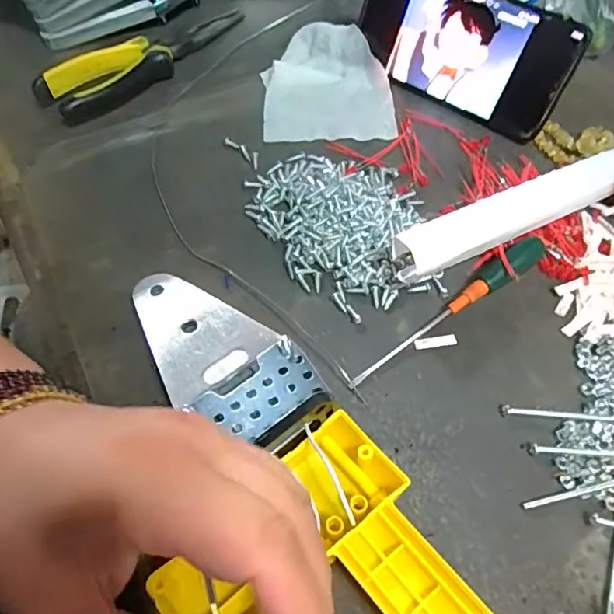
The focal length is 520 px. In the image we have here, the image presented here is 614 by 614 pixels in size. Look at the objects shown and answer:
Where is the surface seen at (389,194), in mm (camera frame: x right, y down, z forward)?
(56, -75, 352)

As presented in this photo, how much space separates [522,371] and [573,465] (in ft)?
0.182

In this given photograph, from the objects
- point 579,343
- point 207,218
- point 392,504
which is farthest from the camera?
point 207,218

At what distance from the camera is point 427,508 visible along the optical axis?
0.816 ft

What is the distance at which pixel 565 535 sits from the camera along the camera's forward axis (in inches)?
9.51

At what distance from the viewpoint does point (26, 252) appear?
331mm

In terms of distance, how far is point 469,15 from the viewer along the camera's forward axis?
14.87 inches

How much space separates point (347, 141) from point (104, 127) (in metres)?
0.182

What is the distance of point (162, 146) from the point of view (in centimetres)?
37.5

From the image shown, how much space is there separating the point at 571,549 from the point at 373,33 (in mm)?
380

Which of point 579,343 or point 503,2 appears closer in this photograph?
point 579,343

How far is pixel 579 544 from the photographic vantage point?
24.0cm

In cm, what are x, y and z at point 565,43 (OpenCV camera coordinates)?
(17.0, -17.3, 35.1)

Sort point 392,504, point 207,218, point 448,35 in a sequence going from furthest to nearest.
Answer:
1. point 448,35
2. point 207,218
3. point 392,504

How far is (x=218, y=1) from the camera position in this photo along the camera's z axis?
48.0cm

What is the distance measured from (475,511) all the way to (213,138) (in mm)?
300

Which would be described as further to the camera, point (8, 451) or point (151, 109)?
point (151, 109)

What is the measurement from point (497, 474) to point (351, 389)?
3.33 inches

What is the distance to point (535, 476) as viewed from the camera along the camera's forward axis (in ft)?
0.845

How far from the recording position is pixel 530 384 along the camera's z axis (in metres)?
0.287

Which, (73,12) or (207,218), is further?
(73,12)

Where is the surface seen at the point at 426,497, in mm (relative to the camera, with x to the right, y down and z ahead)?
(59, 94, 252)

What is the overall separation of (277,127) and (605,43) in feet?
0.923
